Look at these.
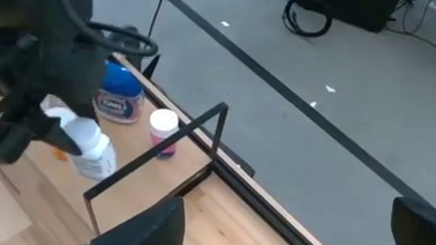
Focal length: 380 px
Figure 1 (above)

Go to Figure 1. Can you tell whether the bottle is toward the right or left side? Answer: Left
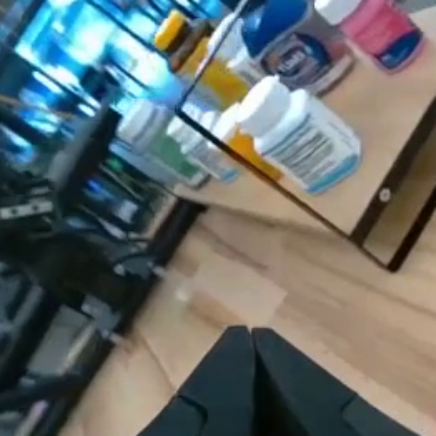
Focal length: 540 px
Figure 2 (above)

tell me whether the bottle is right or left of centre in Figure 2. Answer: Right
